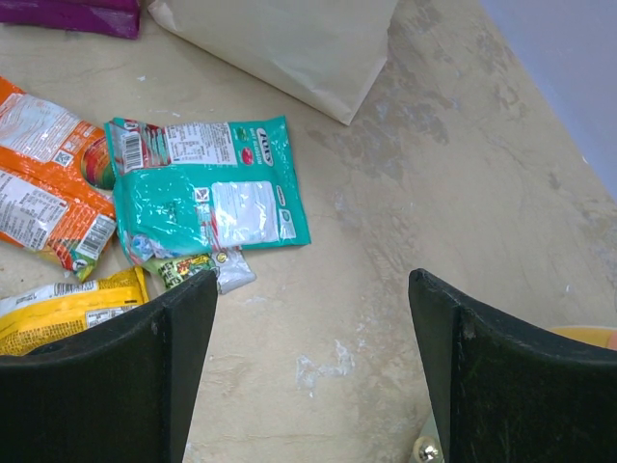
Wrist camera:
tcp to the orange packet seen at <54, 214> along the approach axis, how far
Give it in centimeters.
About 12.3 centimeters, forward only.
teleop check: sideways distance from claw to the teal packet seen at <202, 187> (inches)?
Best guess: 3.9 inches to the left.
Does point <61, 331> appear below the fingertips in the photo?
Yep.
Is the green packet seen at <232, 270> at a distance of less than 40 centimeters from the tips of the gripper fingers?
Yep.
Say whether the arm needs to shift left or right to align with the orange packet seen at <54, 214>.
Easy: left.
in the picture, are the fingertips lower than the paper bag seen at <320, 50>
Yep.
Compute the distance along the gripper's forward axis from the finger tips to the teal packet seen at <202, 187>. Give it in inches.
The teal packet seen at <202, 187> is 6.4 inches ahead.
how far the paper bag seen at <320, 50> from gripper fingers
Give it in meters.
Around 0.272 meters to the paper bag seen at <320, 50>.
